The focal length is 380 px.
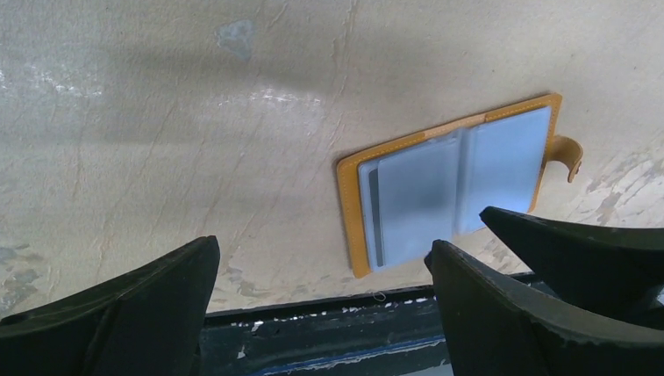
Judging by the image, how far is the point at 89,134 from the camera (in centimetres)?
16.7

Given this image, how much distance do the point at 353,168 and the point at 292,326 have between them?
142 millimetres

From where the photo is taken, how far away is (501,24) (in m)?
0.20

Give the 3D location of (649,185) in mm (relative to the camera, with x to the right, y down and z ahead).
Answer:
(319, -2, 364)

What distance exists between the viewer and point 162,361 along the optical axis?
0.337 ft

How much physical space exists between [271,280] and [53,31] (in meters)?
0.18

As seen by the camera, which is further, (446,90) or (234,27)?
(446,90)

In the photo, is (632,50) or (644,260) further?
(632,50)

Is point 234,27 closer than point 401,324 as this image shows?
Yes

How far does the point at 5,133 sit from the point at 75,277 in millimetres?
86

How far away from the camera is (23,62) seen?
144 millimetres

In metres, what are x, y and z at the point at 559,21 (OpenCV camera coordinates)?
(0.134, -0.098, 0.215)

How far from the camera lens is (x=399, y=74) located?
0.657 ft

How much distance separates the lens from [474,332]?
0.10 m

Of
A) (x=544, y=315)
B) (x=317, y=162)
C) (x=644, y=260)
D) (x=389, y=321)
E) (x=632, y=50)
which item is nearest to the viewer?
(x=544, y=315)

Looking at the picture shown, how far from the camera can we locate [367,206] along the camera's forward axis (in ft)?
0.78

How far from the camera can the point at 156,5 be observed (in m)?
0.15

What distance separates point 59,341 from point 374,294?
0.865 feet

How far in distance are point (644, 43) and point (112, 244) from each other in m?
0.36

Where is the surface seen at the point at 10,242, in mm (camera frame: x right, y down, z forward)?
(-153, 26, 182)

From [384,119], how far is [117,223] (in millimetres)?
152

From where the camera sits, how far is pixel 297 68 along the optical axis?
0.593 ft

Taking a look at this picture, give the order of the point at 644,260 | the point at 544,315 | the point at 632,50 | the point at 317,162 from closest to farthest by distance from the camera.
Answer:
the point at 544,315 → the point at 644,260 → the point at 317,162 → the point at 632,50
